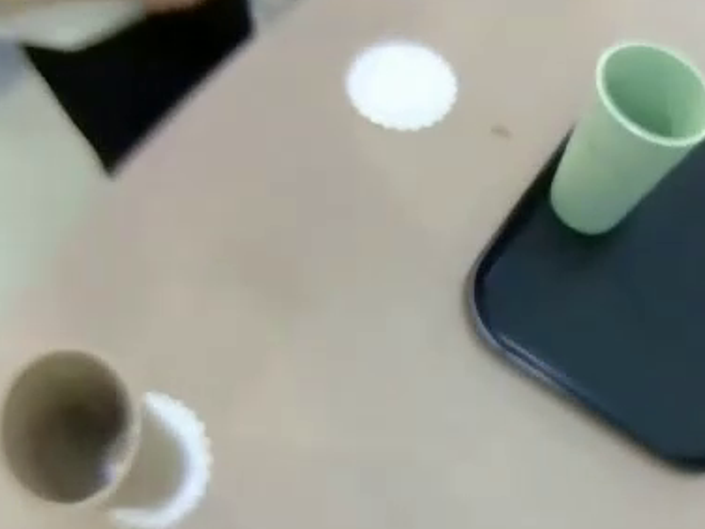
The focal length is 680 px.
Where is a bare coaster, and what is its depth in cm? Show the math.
Location: (404, 83)
Edges: (344, 85), (458, 85)
Apparent span = 458 - 344 = 114 px
True span ~ 10.3 cm
Distance = focal length * true span / apparent span = 680 * 10.3 / 114 = 61.4 cm
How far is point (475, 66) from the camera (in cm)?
60.6
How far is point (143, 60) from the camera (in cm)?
70.4
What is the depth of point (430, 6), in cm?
62.3
